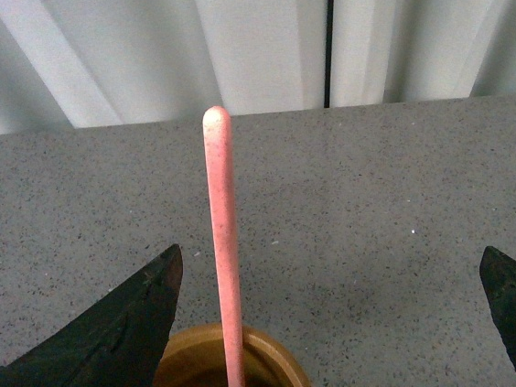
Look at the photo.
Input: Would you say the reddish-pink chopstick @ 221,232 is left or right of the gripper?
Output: left
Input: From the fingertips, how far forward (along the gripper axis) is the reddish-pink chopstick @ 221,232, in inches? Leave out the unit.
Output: 0.4
